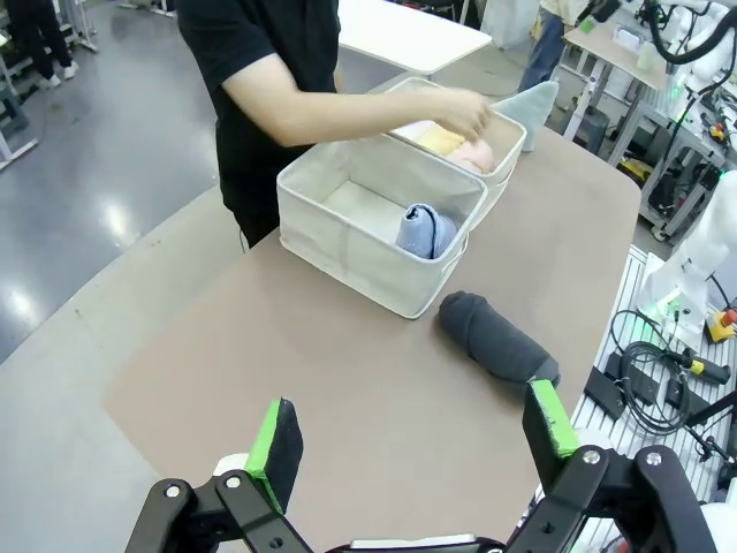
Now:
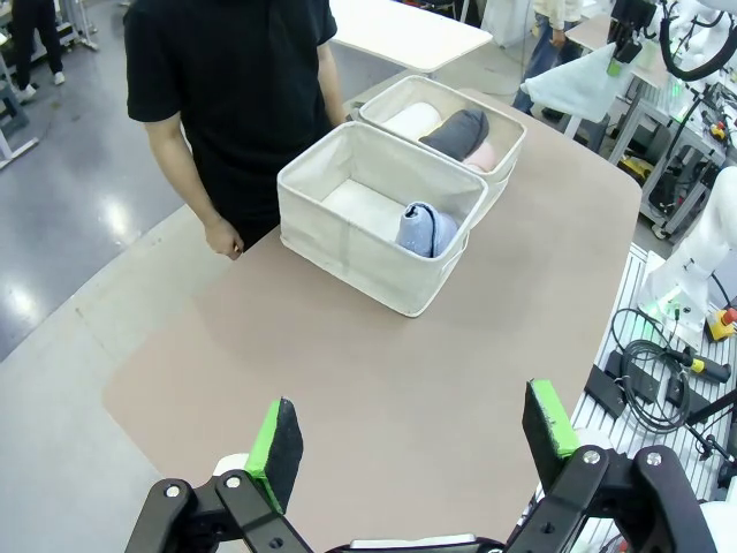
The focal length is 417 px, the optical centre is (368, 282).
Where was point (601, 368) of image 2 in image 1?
[601, 369]
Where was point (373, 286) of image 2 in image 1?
[373, 287]
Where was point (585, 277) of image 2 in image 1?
[585, 278]
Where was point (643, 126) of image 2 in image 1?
[642, 127]
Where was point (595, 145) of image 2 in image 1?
[595, 147]
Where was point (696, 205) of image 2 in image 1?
[695, 207]
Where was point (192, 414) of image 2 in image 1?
[192, 415]
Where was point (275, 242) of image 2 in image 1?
[275, 243]
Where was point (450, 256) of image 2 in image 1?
[450, 257]
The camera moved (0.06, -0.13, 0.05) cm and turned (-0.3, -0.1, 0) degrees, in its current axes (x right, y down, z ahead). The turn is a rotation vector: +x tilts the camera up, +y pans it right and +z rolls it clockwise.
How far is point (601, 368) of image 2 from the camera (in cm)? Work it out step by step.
In image 1: (601, 369)
Lens distortion: too large to triangulate
Estimated depth ≈ 79.3 cm
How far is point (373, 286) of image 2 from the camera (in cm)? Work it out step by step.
In image 1: (373, 287)
Lens distortion: small
Corrected for the turn = (373, 287) rotated by (0.3, 0.1, 0) degrees = (374, 285)
Disparity in x = 374 - 373 = 1 px, too small to triangulate
Estimated depth ≈ 64.4 cm
